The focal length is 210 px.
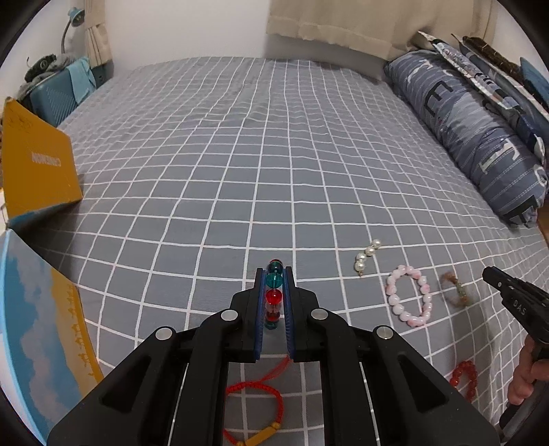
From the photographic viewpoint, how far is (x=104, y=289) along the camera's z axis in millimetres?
166

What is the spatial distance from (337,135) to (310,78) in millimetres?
414

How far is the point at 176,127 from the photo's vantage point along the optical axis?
40.0cm

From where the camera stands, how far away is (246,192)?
11.05 inches

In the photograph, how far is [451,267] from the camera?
0.738ft

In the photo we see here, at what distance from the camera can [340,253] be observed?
0.758ft

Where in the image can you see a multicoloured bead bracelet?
(273,297)

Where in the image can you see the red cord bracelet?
(256, 408)

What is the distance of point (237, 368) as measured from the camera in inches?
5.71

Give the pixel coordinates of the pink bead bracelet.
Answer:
[409,296]

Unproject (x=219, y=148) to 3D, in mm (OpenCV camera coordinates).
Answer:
(-94, -136, 349)

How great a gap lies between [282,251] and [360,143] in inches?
13.72

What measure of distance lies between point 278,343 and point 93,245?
24.6 centimetres

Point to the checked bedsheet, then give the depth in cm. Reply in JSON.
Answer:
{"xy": [240, 154], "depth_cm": 34.1}

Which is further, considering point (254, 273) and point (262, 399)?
point (254, 273)

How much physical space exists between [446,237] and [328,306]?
0.820 ft

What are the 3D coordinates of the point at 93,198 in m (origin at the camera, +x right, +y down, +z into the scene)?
(-0.291, -0.043, 0.247)

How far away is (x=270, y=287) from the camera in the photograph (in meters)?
0.114

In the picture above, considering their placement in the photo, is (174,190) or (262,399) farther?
(174,190)

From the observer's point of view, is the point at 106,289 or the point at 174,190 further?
the point at 174,190

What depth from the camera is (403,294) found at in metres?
0.200
